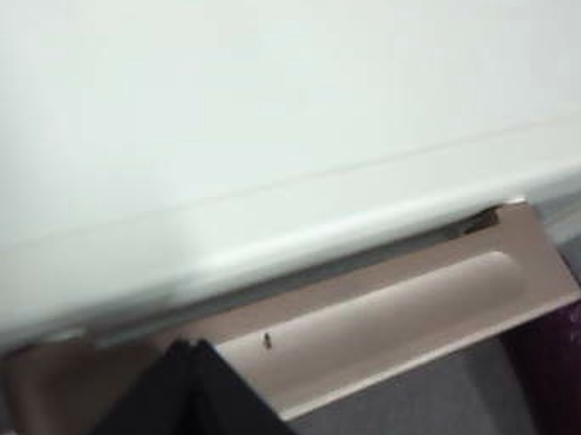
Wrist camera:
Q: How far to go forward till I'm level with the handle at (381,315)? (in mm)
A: Roughly 33 mm.
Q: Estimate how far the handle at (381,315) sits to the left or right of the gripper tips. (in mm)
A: Just about 37 mm to the right.
